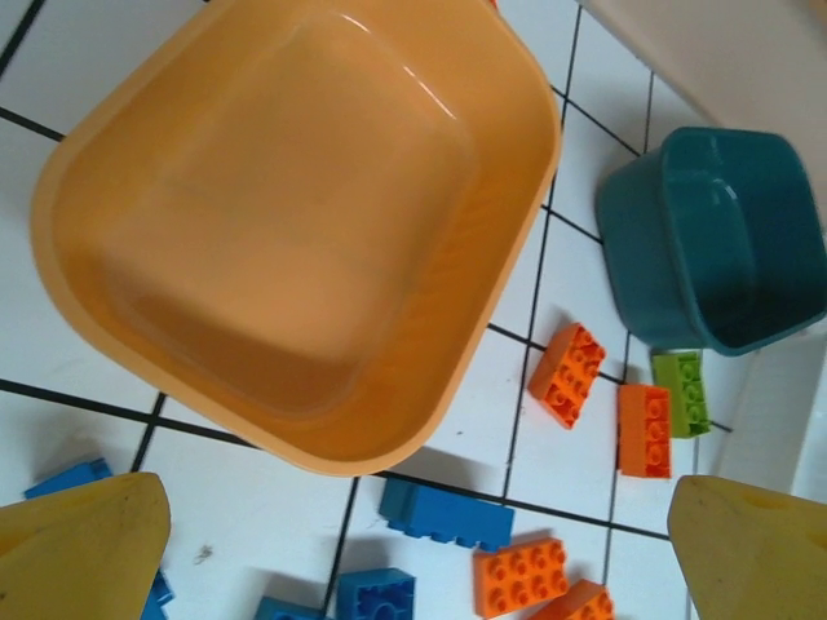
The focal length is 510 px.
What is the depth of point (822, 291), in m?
0.446
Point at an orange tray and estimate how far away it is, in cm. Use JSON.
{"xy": [282, 225], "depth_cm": 25.4}
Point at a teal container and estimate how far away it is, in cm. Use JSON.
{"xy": [716, 258], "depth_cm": 47.4}
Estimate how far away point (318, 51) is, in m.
0.277
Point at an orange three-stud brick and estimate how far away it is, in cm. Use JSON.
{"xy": [514, 578], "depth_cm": 28.8}
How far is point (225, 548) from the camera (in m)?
0.220
